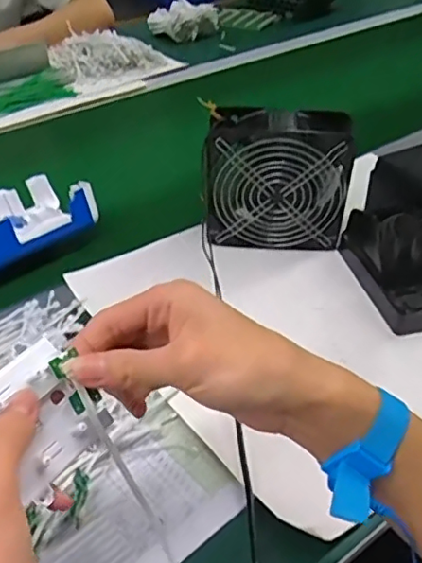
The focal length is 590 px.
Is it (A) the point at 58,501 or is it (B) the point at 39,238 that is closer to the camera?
(A) the point at 58,501

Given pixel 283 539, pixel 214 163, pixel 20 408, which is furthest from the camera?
pixel 214 163

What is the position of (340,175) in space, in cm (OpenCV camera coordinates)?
(13.3, -10.9, 60.4)

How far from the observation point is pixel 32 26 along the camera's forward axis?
3.763ft

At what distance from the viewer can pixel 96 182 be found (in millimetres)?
1144

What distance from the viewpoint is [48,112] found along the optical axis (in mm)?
976

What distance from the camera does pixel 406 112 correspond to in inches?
54.71

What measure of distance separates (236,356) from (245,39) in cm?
114.0

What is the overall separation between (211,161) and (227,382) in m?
0.35

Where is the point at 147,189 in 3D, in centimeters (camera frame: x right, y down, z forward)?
(-12.7, -18.2, 116.9)

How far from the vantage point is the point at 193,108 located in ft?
3.70

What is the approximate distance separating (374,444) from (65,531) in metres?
0.24

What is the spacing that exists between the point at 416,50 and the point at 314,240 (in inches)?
33.02

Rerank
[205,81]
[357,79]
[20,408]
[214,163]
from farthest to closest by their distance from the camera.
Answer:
[357,79]
[205,81]
[214,163]
[20,408]

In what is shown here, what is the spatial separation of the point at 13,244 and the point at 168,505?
324 mm

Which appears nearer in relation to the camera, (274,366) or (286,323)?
(274,366)

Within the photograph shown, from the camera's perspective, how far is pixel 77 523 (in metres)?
0.42

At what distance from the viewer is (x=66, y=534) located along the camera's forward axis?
413mm

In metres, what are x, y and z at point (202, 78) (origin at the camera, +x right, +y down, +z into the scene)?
(-0.017, -0.384, 1.119)

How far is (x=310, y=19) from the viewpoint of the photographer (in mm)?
1315

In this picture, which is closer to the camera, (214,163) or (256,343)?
(256,343)

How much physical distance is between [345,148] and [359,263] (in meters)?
0.12

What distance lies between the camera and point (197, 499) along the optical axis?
0.43 metres
